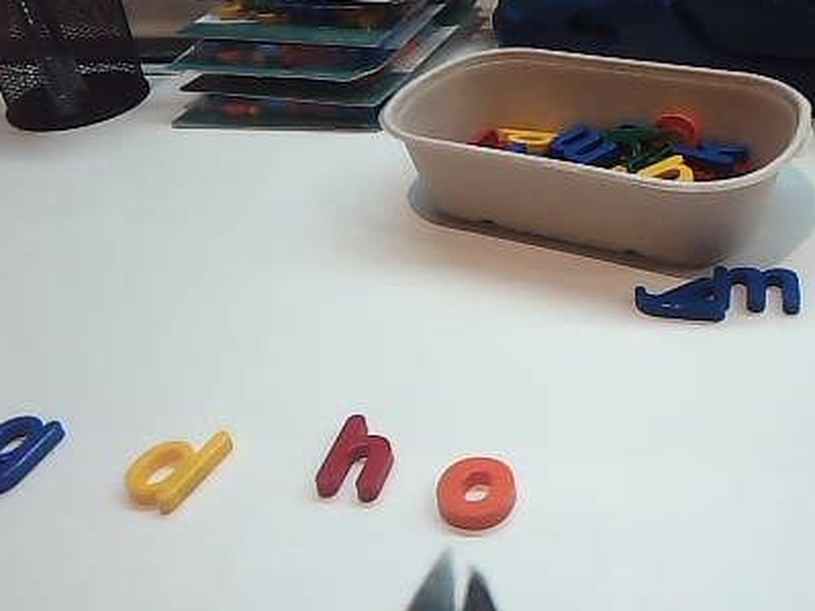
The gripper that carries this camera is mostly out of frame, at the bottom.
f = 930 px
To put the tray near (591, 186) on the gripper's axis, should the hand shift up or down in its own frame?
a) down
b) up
a)
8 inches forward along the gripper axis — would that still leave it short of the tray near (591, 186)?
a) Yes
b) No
a)
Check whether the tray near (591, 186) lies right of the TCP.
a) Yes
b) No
a)
